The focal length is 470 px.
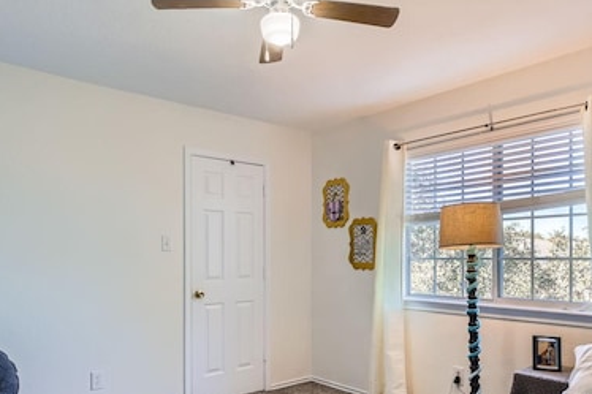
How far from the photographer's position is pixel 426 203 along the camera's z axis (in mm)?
3625

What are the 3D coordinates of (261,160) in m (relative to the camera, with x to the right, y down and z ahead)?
(-0.30, -0.31, 4.23)

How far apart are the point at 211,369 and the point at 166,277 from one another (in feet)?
2.83

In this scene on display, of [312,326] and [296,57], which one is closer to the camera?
[296,57]

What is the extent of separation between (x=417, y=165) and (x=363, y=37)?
1.39m

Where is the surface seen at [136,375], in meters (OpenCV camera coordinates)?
(-1.18, 1.33, 3.33)

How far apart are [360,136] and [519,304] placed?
6.28 ft

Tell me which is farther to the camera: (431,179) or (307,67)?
(431,179)

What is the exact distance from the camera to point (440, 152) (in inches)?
138

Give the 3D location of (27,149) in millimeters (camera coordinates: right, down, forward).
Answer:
(-1734, -294, 3084)

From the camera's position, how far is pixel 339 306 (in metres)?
4.14

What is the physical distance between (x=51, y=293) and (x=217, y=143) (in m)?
1.72

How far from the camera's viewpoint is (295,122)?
4.30m

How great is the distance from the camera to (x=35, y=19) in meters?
2.49

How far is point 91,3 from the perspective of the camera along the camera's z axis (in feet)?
7.65

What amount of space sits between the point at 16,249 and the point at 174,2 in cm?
202

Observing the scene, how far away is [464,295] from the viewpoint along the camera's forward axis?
10.8 feet

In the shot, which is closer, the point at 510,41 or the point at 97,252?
the point at 510,41

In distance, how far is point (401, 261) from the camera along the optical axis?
3606 millimetres

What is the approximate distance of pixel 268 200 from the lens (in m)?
4.25

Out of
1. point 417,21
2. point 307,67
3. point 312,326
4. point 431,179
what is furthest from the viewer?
point 312,326

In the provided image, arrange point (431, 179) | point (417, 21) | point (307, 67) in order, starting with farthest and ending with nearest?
point (431, 179) > point (307, 67) > point (417, 21)

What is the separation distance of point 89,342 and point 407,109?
294 cm
